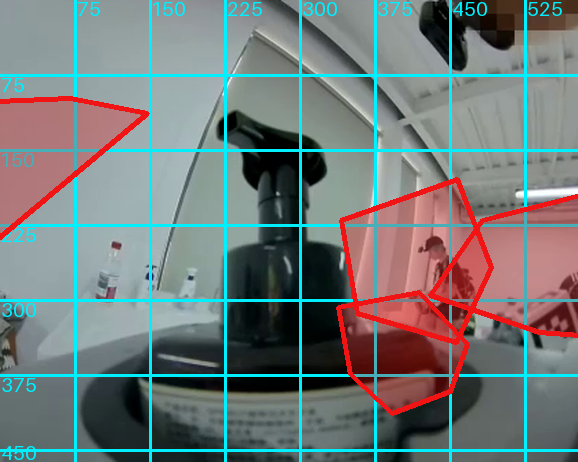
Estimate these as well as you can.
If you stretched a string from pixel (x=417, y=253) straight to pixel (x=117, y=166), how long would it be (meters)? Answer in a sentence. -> Measured point to point, pixel (x=417, y=253) and pixel (x=117, y=166) are 2.97 metres apart.
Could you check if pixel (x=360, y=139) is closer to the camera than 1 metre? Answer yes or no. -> no
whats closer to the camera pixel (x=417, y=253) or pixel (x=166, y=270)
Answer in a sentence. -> Comparing pixel (x=417, y=253) and pixel (x=166, y=270), the smaller distance from the camera belongs to pixel (x=166, y=270).
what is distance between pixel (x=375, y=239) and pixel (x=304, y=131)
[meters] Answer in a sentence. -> The vector from pixel (x=375, y=239) to pixel (x=304, y=131) has a length of 1.10 metres.
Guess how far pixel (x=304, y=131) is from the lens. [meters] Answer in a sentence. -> Judging by eye, pixel (x=304, y=131) is 1.39 metres from the camera.
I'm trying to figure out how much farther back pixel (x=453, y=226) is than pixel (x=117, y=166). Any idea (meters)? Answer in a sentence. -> Relative to pixel (x=117, y=166), pixel (x=453, y=226) is further back by 2.44 metres.
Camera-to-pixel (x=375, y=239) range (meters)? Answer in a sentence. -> Looking through the camera, pixel (x=375, y=239) is about 1.78 metres away.
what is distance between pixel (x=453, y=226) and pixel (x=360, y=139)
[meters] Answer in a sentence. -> The distance from pixel (x=453, y=226) to pixel (x=360, y=139) is 2.66 metres.
